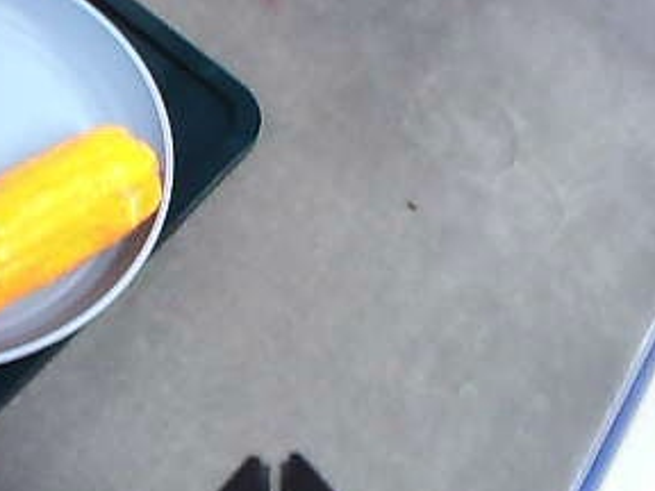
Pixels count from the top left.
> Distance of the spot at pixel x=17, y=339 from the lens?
About 38.9 cm.
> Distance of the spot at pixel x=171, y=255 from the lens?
About 45.4 cm.
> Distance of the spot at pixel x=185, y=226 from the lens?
About 46.4 cm.
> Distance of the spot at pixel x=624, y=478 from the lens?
About 46.9 cm.
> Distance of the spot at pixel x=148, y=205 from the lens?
About 42.6 cm.
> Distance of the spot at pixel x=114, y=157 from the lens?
About 41.9 cm.
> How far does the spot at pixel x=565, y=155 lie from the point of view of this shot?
About 55.7 cm.
